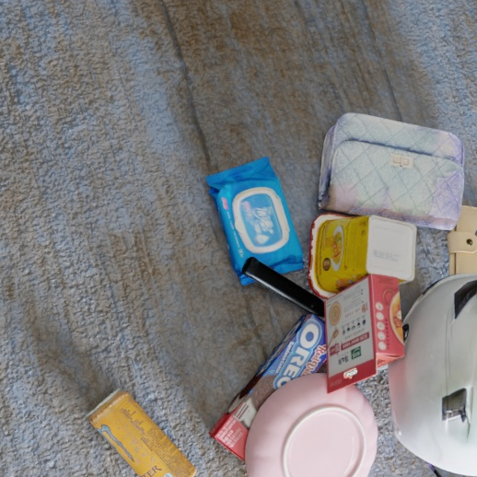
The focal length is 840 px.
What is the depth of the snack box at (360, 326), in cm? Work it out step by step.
Edge pixels: (367, 274), (367, 378)
True span ~ 12.9 cm
Span in pixels = 378 - 274 = 104 px
Distance = focal length * true span / span in pixels = 840 * 12.9 / 104 = 104.2 cm
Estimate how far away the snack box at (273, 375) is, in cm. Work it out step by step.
Edge pixels: (324, 324), (223, 447)
True span ~ 20.7 cm
Span in pixels = sqrt((324 - 223)**2 + (447 - 324)**2) = 159 px
Distance = focal length * true span / span in pixels = 840 * 20.7 / 159 = 109.4 cm
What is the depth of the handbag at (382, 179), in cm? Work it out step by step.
Edge pixels: (321, 159), (463, 183)
True span ~ 19.7 cm
Span in pixels = sqrt((463 - 321)**2 + (183 - 159)**2) = 144 px
Distance = focal length * true span / span in pixels = 840 * 19.7 / 144 = 114.9 cm
